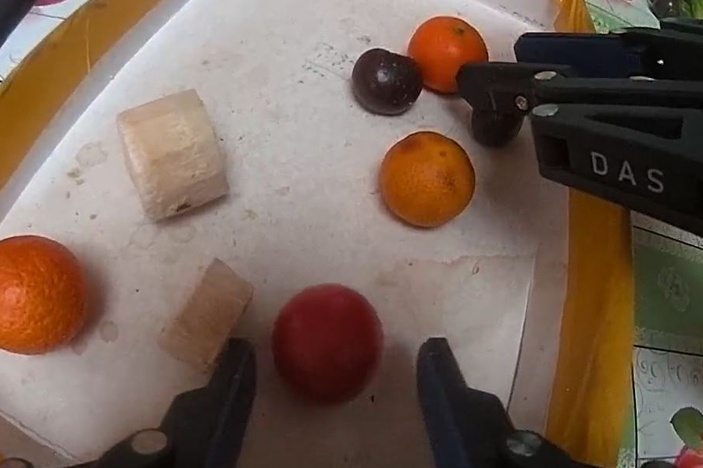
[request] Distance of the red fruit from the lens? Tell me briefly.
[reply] The red fruit sits 0.113 meters from the camera.
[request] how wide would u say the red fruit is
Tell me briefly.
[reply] For the red fruit, the width is 0.028 meters.
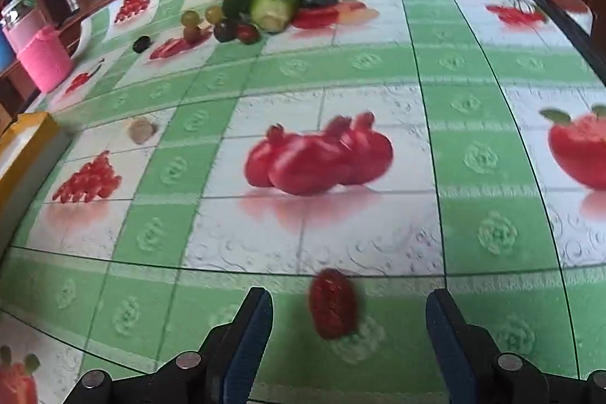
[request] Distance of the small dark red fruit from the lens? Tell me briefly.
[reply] The small dark red fruit sits 0.141 meters from the camera.
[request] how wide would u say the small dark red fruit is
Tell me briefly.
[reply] For the small dark red fruit, the width is 0.022 meters.
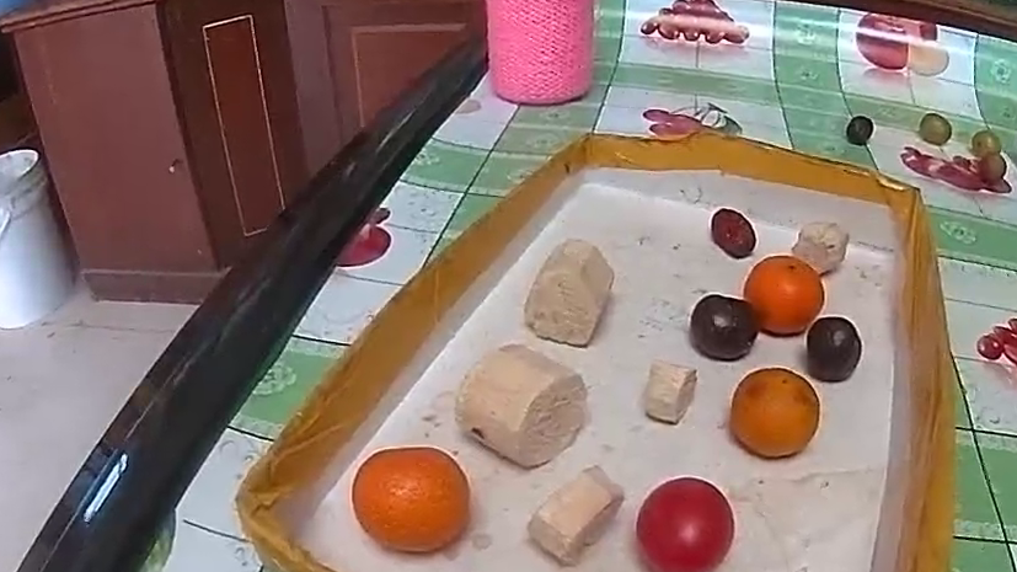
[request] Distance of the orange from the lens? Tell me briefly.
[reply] The orange sits 0.212 meters from the camera.
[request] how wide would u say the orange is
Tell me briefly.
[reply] For the orange, the width is 0.036 meters.
